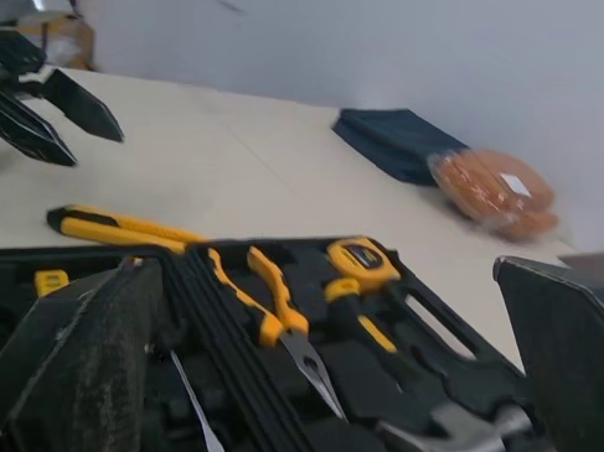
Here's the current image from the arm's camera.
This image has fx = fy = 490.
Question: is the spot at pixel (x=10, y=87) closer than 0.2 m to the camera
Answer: no

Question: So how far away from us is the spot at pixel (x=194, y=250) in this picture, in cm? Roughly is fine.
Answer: 34 cm

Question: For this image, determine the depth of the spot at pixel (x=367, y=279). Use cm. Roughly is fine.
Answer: 38 cm

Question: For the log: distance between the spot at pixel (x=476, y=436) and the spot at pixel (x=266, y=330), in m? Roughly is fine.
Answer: 0.13 m

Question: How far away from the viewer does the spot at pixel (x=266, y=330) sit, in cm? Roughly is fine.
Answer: 29 cm

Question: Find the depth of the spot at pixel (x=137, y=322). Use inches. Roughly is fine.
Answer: 3 in

